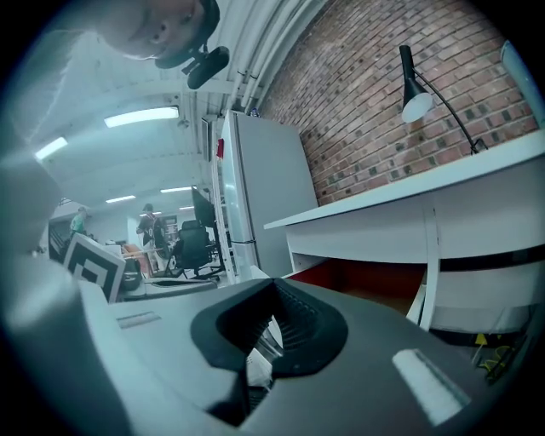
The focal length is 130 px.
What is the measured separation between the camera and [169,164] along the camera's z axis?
2.619 metres

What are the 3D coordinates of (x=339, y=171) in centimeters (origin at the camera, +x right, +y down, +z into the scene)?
(39.7, -27.7, 70.3)

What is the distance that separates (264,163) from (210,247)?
2016mm

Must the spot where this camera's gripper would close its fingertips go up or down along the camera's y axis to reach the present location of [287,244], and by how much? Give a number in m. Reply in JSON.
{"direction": "down", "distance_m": 0.094}

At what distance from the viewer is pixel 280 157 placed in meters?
0.751

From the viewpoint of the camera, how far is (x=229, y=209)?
0.864 metres

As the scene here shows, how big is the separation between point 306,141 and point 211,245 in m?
2.230

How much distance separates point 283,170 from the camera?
2.441 feet

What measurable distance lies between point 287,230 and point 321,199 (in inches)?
24.17

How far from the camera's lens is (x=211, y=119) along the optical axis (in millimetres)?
1661

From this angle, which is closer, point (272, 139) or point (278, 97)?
point (272, 139)

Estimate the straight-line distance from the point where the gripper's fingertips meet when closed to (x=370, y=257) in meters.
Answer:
0.149

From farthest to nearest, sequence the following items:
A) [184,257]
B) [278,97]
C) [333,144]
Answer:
[184,257] > [278,97] > [333,144]

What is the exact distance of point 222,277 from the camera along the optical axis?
2023mm

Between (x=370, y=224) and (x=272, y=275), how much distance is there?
564 mm

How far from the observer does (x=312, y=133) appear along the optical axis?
81.8cm

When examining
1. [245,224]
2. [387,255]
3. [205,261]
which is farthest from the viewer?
[205,261]

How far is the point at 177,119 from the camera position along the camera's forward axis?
51.13 inches

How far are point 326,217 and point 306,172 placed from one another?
69.6 cm

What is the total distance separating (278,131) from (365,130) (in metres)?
0.543

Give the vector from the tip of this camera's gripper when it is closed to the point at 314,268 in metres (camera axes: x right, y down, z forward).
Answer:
(0.126, 0.095, 0.240)

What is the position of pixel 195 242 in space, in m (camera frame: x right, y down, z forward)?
(-1.338, 0.427, 1.986)

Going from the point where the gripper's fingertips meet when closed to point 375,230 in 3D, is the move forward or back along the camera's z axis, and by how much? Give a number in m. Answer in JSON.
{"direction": "forward", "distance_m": 0.035}

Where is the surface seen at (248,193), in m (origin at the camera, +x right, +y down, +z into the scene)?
(-0.126, -0.118, 0.629)

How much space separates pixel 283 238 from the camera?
0.676 meters

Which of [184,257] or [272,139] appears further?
[184,257]

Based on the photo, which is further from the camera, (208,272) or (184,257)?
(208,272)
